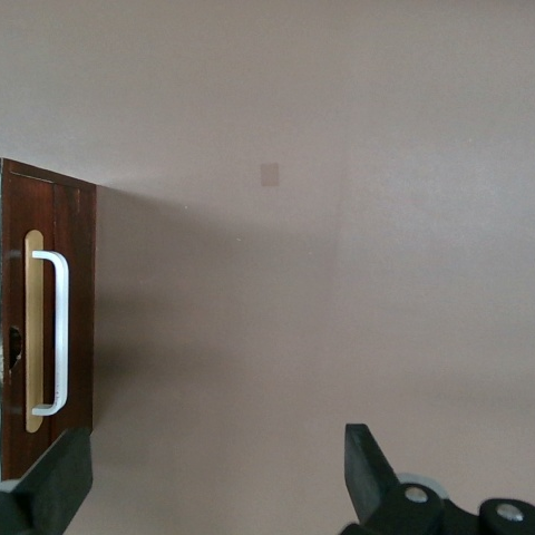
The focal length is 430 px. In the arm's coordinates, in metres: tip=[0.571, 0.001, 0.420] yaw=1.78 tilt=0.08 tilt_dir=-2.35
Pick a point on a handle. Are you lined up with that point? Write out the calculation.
Handle: pixel (57, 334)
Going straight down, the gripper lands at: (251, 283)
Gap right in the image ≈ -0.193 m
Gap up in the image ≈ -0.034 m
Image right, in the arm's axes = (cos(yaw), sin(yaw)) = (cos(1.78), sin(1.78)) = (-0.208, 0.978)
Image up, in the arm's axes = (-sin(yaw), cos(yaw)) = (-0.978, -0.208)
Move = gap right × image right + gap up × image up = -0.193 × (-0.208, 0.978) + (-0.034) × (-0.978, -0.208) = (0.073, -0.182) m
New position = tip + move = (0.571, 0.001) + (0.073, -0.182) = (0.644, -0.181) m
Distance to move = √(0.073² + (-0.182)²) = 0.196 m
Lined up (within 0.02 m)? 0.196 ≥ 0.02, so no
